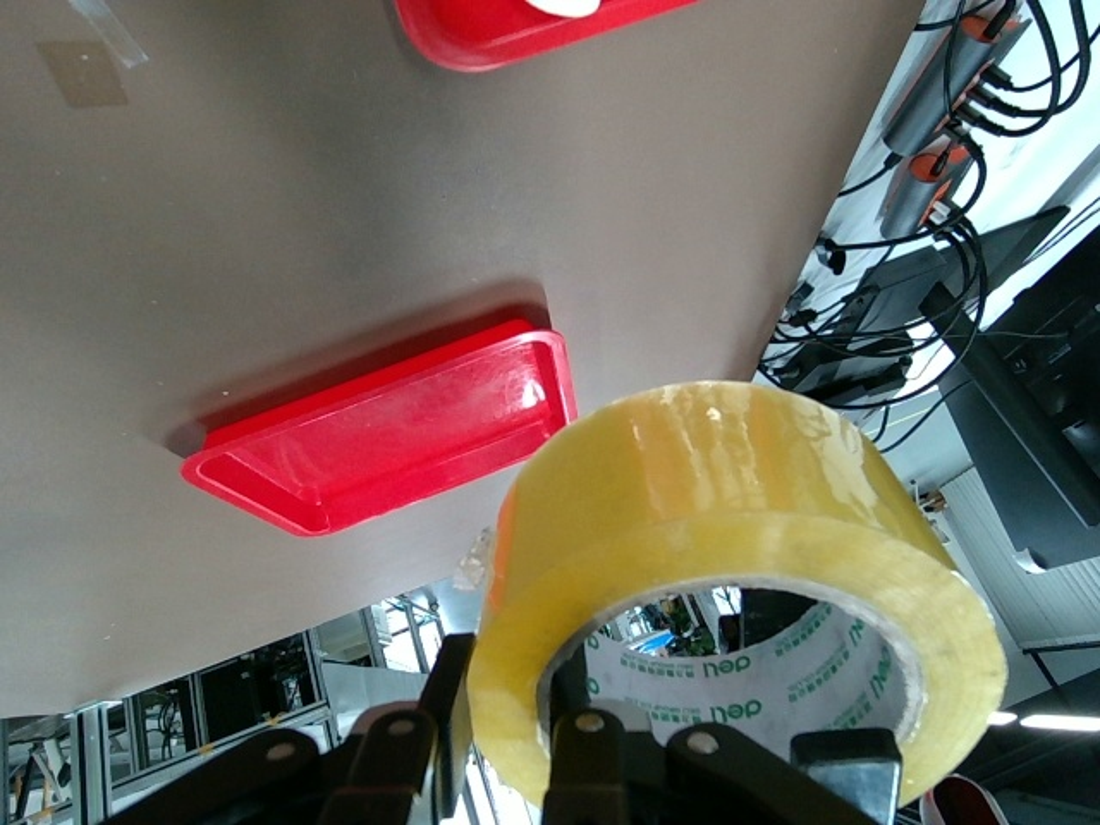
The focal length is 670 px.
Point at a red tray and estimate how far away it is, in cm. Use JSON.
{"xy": [440, 420], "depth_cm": 67.7}
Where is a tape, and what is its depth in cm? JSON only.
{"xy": [693, 485], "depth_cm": 11.3}
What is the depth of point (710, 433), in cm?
12.2
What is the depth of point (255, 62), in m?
0.30
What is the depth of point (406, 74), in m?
0.33
